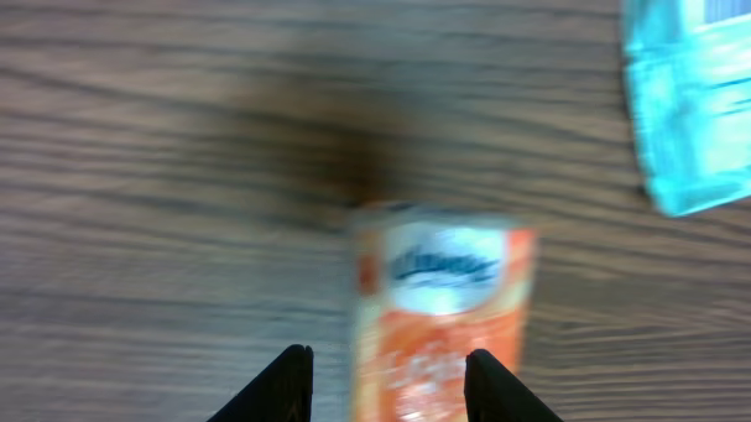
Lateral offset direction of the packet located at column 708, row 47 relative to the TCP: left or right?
right
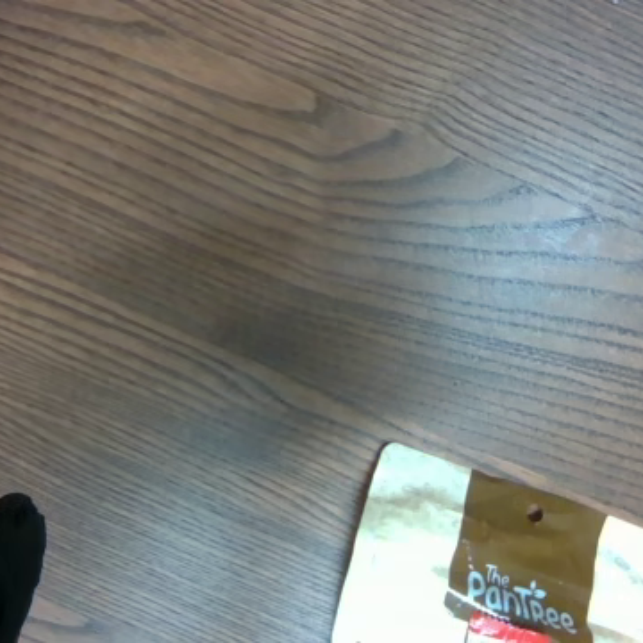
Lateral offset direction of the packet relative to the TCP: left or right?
right
